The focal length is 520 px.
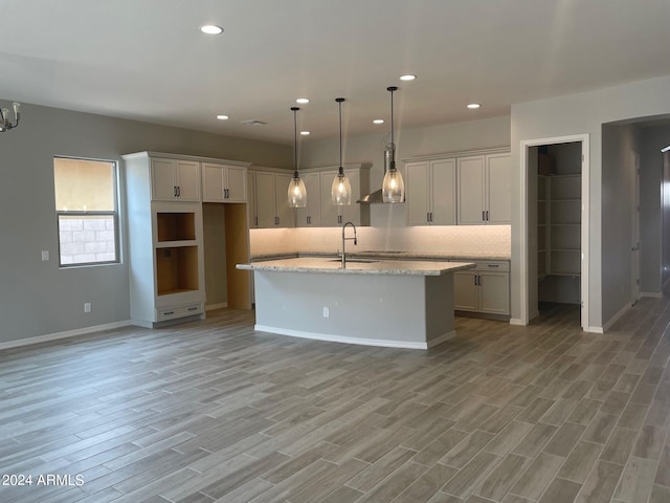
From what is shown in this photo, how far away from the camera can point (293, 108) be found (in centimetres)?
663

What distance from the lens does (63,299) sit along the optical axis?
659 cm

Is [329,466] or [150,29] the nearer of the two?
[329,466]

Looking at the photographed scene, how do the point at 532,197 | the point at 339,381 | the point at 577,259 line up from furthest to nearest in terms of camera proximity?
the point at 577,259 → the point at 532,197 → the point at 339,381

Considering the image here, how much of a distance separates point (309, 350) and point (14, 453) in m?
2.99

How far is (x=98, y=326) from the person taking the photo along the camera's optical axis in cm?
698

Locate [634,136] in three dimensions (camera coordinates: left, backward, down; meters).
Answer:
(-4.64, -7.98, -1.77)

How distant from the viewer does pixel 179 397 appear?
424 cm

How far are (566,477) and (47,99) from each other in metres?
6.35

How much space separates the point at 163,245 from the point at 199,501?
5.00 meters

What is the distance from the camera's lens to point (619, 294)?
23.3ft

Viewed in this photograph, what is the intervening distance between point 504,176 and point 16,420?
244 inches

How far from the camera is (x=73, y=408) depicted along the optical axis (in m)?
4.07

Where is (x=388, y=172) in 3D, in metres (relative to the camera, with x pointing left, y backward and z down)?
(-0.57, -5.44, -0.83)

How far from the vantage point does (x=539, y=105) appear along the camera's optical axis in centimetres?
643

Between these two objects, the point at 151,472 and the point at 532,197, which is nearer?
the point at 151,472

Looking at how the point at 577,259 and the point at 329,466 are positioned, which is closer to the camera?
the point at 329,466

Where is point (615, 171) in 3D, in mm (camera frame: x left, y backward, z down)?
(-3644, -6711, -1042)

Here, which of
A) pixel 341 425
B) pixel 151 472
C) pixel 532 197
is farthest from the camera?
pixel 532 197

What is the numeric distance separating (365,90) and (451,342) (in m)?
3.01

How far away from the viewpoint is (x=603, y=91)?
5.95 metres

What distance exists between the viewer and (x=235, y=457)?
314 centimetres

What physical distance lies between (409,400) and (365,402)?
13.7 inches
